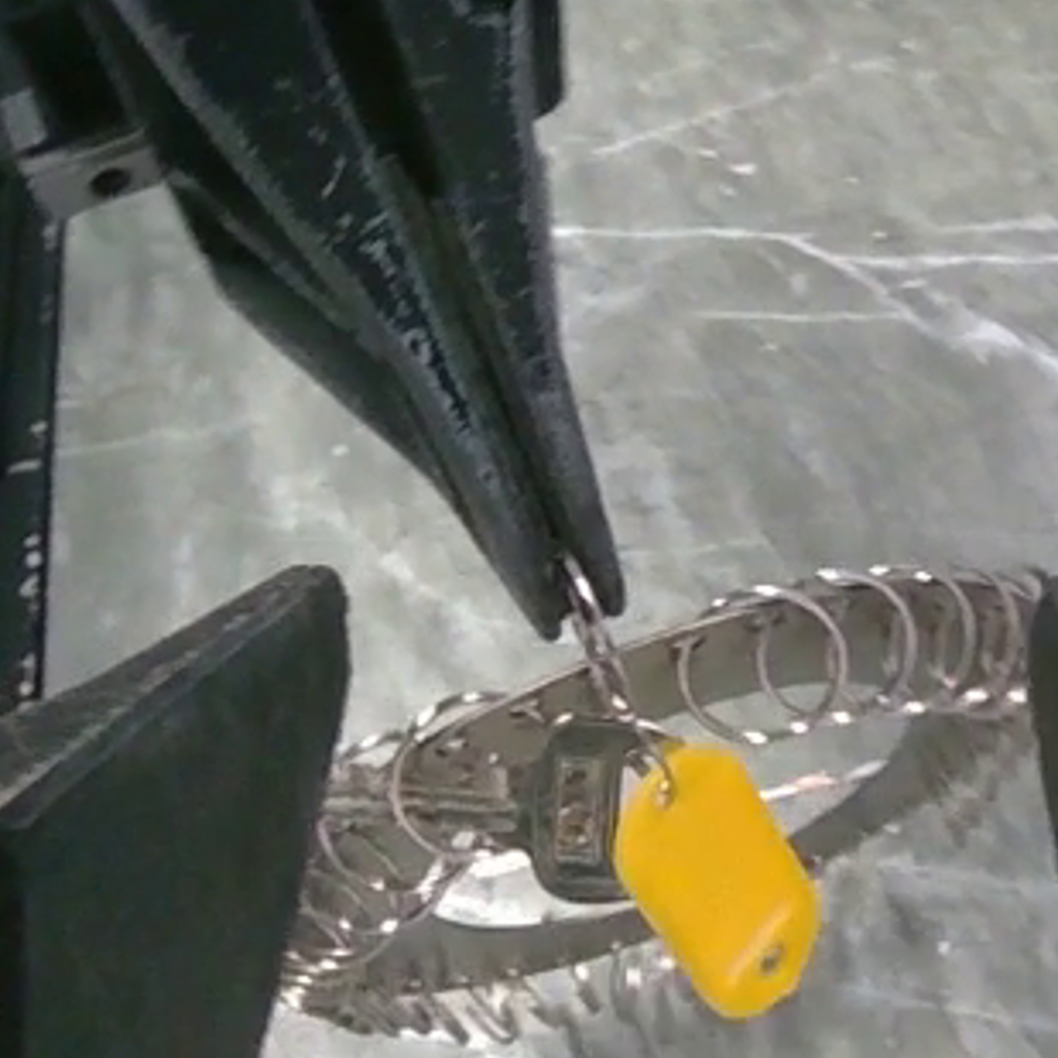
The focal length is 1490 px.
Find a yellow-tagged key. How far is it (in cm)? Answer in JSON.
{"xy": [713, 874], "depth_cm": 19.0}
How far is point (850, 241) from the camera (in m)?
0.436
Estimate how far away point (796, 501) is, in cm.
39.0
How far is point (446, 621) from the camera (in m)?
0.380
